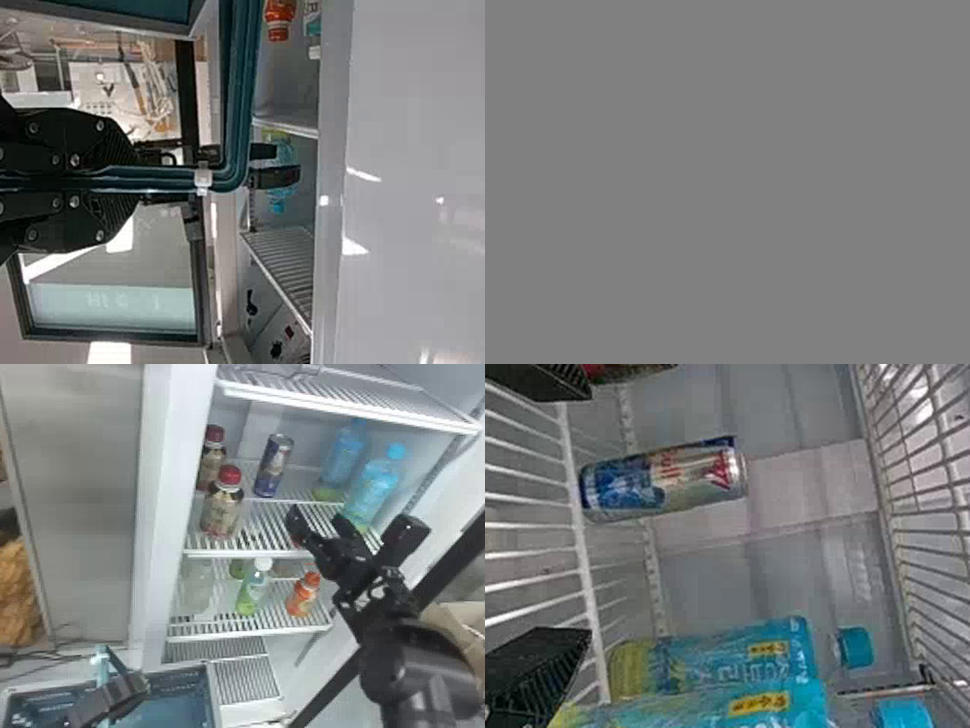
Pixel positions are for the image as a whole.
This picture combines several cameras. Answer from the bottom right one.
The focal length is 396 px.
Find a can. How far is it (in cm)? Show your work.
Position in the image: (660, 477)
Endpoints: (581, 497), (744, 464)
Size in pixels = √((744 − 581)² + (497 − 464)²) = 166 px
Physical size ≈ 13.2 cm
Distance from the camera = focal length × physical size / size in pixels = 396 × 13.2 / 166 = 31.5 cm
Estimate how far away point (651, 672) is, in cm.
29.8
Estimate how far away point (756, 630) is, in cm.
30.7
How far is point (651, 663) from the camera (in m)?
0.302
